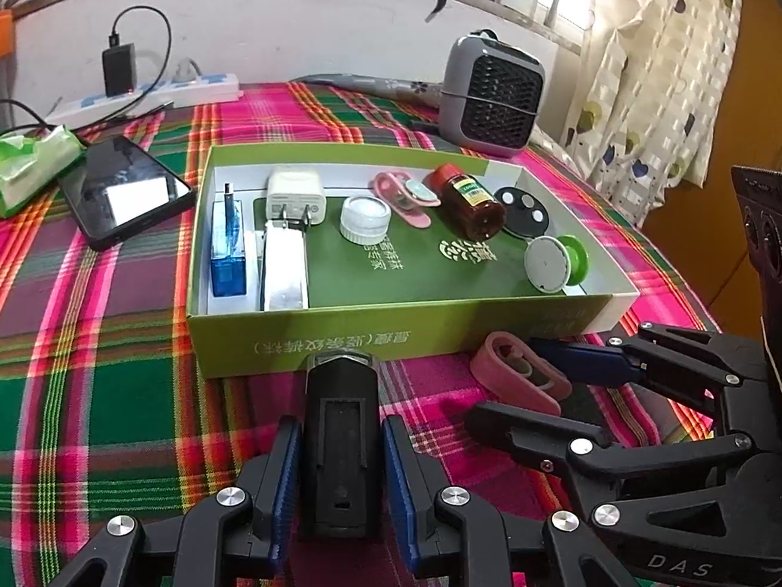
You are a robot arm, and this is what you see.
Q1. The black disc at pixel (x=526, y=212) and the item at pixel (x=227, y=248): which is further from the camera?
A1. black disc

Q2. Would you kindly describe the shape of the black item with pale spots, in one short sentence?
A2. It is round and flat, like a disc.

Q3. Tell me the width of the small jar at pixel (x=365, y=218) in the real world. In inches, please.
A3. 1.1

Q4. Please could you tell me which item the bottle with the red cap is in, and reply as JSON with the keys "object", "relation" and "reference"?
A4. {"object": "bottle with the red cap", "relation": "in", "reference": "open green and white box"}

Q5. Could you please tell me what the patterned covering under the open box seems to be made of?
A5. Woven fabric

